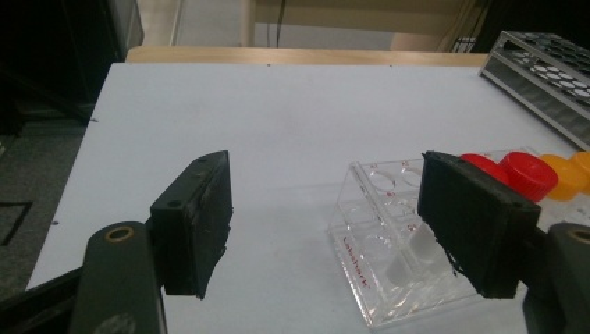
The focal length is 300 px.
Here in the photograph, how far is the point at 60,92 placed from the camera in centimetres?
119.4

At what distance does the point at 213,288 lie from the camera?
0.197 meters

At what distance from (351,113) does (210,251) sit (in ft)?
1.041

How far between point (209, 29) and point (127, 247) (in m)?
2.462

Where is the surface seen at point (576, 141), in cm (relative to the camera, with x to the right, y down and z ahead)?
(35.1, -3.2, 37.3)

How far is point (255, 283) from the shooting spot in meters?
0.204

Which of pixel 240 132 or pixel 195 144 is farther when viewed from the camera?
pixel 240 132

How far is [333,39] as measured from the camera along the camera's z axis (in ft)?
7.666

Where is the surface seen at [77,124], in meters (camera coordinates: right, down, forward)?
(-0.906, -0.177, 1.248)

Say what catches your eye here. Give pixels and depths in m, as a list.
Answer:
- red caps (518,170): 0.120 m

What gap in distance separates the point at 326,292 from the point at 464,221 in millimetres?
145

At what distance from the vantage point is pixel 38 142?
1.149 m

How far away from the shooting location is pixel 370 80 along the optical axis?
17.36 inches

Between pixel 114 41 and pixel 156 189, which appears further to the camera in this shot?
pixel 114 41

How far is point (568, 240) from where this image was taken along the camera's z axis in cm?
6.1

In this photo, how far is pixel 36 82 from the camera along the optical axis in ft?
3.755

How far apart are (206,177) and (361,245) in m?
0.146

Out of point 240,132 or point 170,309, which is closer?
point 170,309
